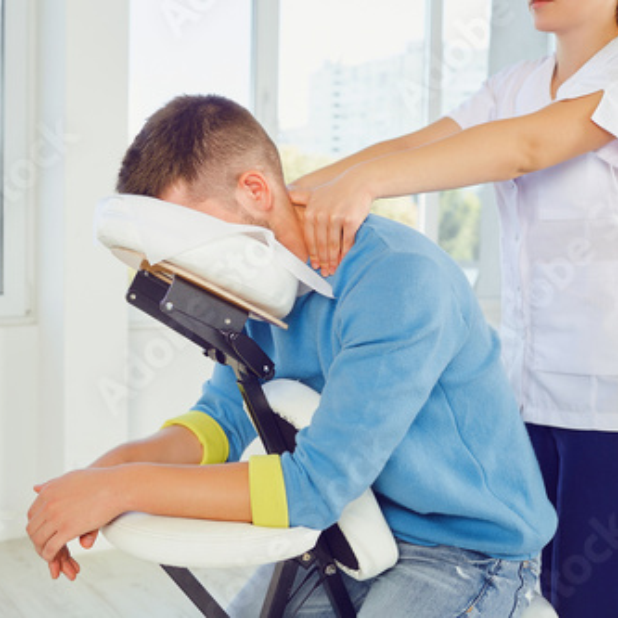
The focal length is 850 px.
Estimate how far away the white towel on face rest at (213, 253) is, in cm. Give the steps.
Edges: (98, 205), (334, 298)
Physical size ~ 26.0 cm
Apparent size = sqrt((334 - 98)**2 + (298 - 205)**2) = 254 px
Distance from the camera = focal length * physical size / apparent size = 850 * 26.0 / 254 = 87.0 cm
